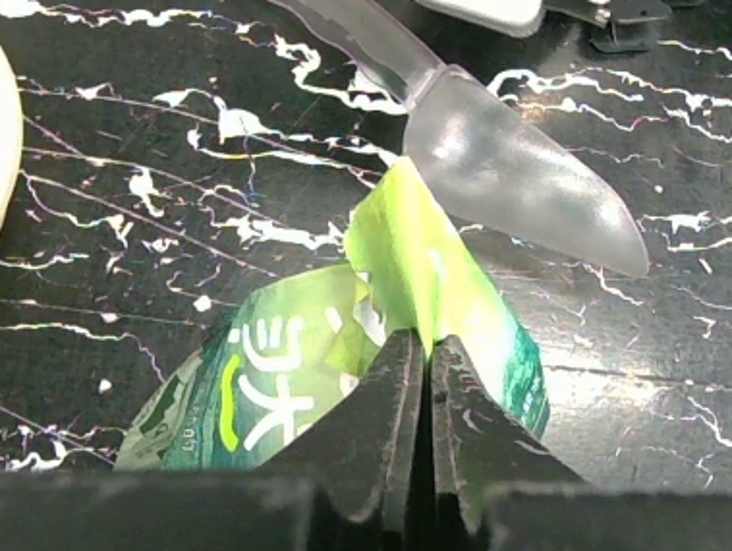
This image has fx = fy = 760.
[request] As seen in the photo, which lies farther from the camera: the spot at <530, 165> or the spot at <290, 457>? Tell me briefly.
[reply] Looks like the spot at <530, 165>.
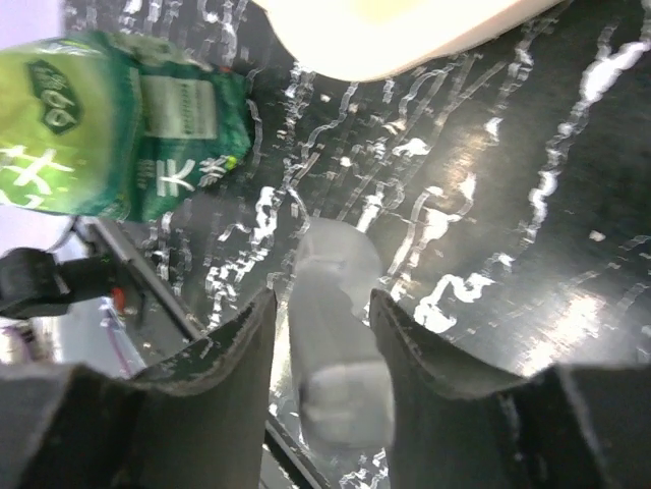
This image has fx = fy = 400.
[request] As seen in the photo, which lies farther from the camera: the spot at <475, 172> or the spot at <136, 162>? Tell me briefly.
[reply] Looks like the spot at <136, 162>.
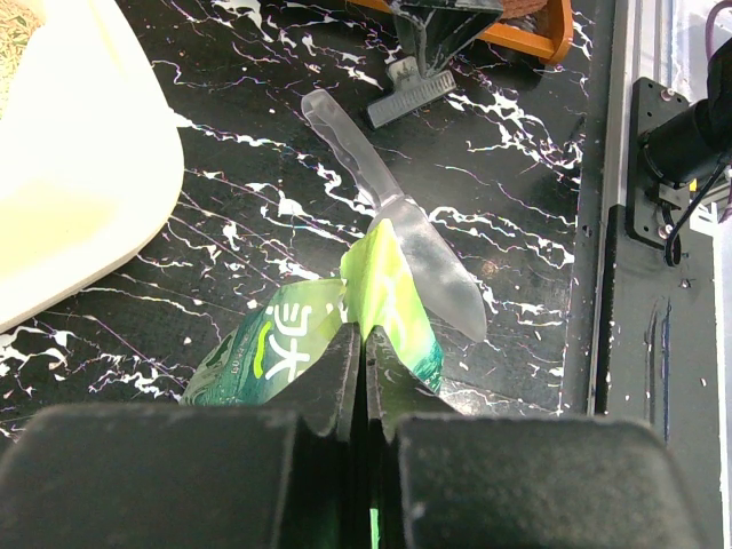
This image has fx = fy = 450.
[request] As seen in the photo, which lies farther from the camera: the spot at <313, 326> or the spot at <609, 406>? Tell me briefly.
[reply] Looks like the spot at <609, 406>.
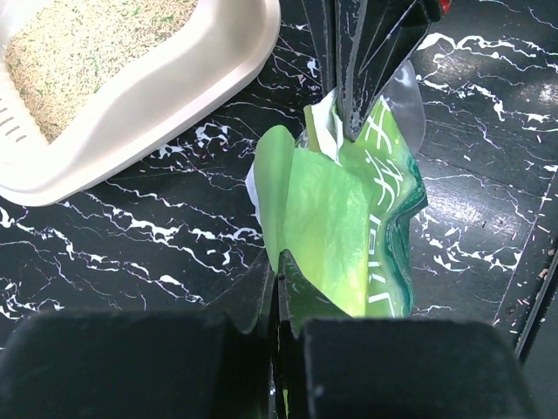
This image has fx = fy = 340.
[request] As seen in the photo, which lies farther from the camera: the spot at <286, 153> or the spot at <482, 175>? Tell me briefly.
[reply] Looks like the spot at <482, 175>.
